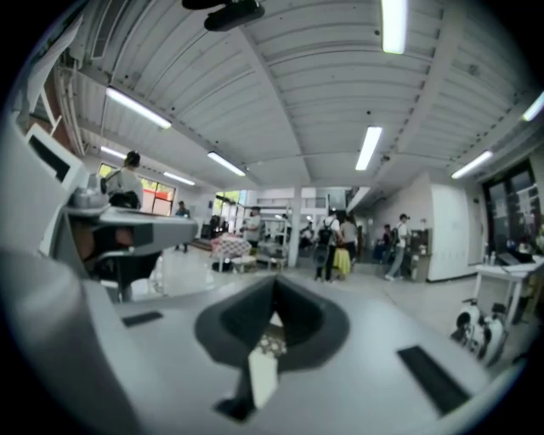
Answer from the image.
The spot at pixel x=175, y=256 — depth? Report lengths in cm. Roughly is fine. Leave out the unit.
305

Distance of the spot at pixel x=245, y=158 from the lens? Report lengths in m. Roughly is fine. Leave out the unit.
3.19

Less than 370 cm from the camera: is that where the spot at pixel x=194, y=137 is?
Yes

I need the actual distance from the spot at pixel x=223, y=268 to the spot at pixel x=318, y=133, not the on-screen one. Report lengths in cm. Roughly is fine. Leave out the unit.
352

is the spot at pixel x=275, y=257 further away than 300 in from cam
No

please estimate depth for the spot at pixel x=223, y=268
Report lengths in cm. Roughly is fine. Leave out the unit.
276

